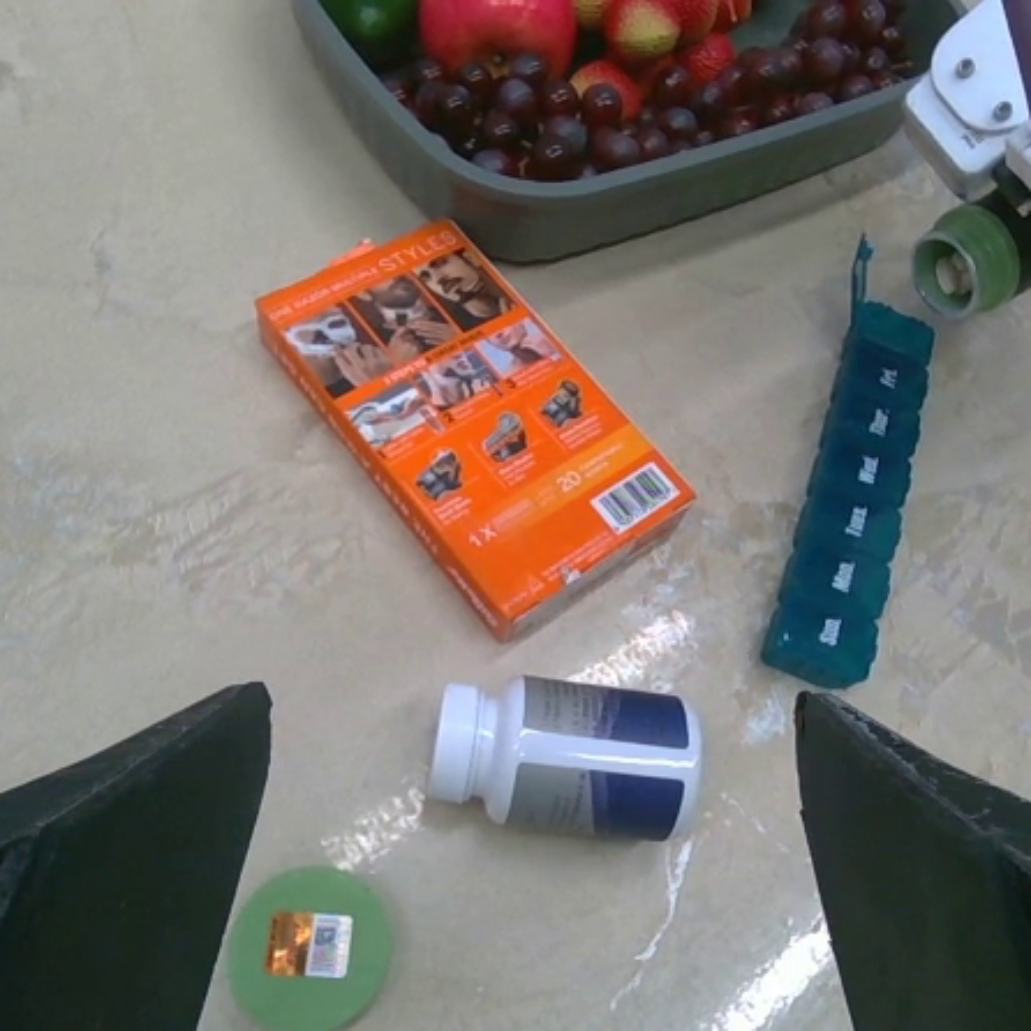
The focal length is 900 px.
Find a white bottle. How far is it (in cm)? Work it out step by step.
Position in the image: (560, 757)
Edge pixels: (435, 740), (699, 774)
Apparent span = sqrt((699 - 435)**2 + (774 - 740)**2) = 266 px
Physical span ~ 8.6 cm
Depth = focal length * physical span / apparent span = 900 * 8.6 / 266 = 29.1 cm
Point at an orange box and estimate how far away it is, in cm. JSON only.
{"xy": [495, 444], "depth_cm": 36.2}
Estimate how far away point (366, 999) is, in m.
0.275
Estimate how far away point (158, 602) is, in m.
0.332
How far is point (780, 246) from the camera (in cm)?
48.2
